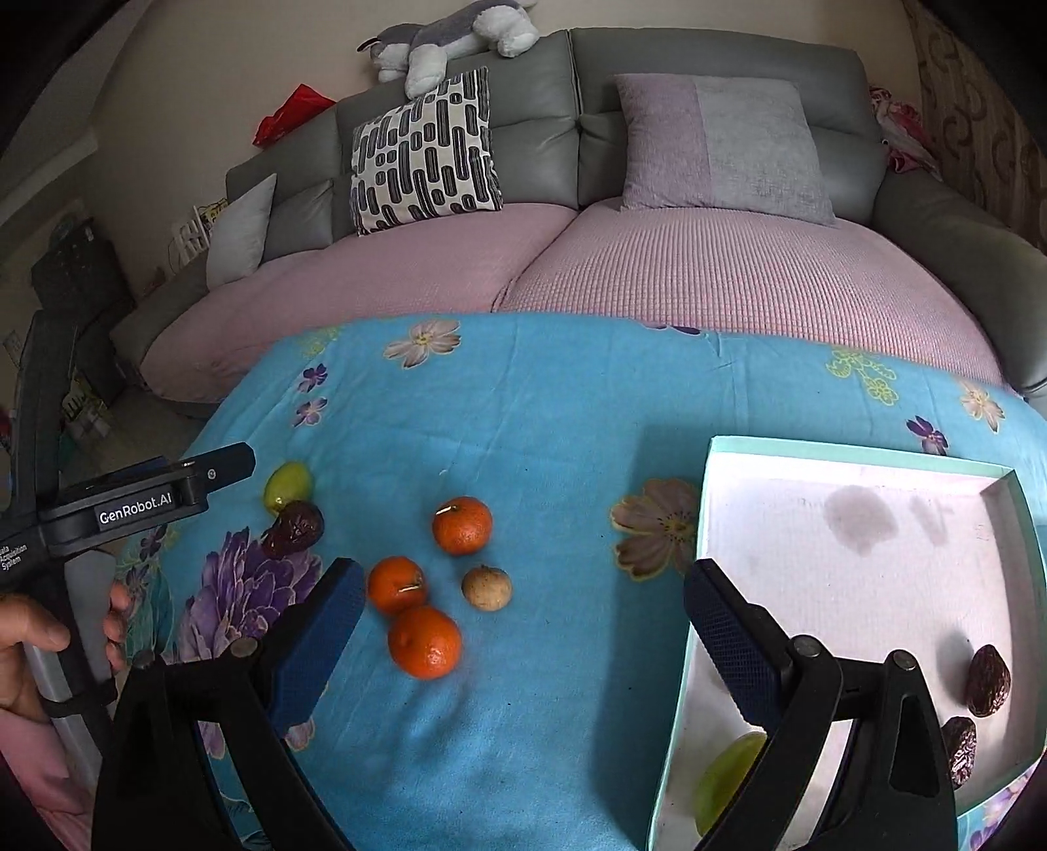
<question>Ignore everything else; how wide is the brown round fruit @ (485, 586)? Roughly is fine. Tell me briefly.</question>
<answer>Around 0.03 m across.</answer>
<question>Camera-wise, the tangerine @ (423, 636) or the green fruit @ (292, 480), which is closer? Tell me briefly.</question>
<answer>The tangerine, it seems.</answer>
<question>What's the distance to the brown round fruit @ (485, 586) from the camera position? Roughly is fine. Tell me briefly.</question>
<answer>Roughly 0.20 m.</answer>
